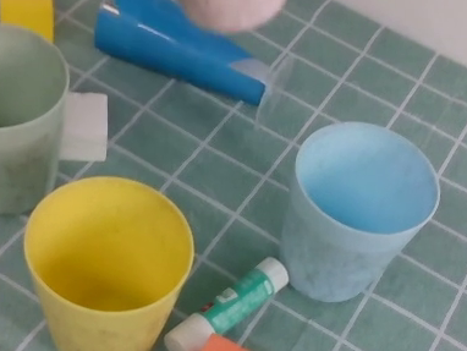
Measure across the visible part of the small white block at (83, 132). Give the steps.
True size ≈ 4.2 cm
Edge pixels: (83, 93), (83, 160)
Apparent size = 160 − 93 = 67 px
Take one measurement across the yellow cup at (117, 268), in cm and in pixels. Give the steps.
True size ≈ 7.5 cm
Edge pixels: (39, 295), (192, 244)
Apparent size = √((192 − 39)² + (295 − 244)²) = 161 px
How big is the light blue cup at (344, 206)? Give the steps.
True size ≈ 9.8 cm
Edge pixels: (289, 270), (404, 138)
Apparent size = √((404 − 289)² + (270 − 138)²) = 175 px
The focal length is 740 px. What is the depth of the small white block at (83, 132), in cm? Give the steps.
Distance = focal length × true size ÷ apparent size = 740 × 4.2 ÷ 67 = 46.4 cm
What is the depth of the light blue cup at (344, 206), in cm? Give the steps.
Distance = focal length × true size ÷ apparent size = 740 × 9.8 ÷ 175 = 41.4 cm
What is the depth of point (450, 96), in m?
0.58
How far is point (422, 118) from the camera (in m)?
0.56
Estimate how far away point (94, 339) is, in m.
0.35
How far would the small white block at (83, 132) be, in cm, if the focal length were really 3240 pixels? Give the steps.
Distance = focal length × true size ÷ apparent size = 3240 × 4.2 ÷ 67 = 203.1 cm
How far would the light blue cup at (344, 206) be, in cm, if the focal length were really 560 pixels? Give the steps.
Distance = focal length × true size ÷ apparent size = 560 × 9.8 ÷ 175 = 31.4 cm
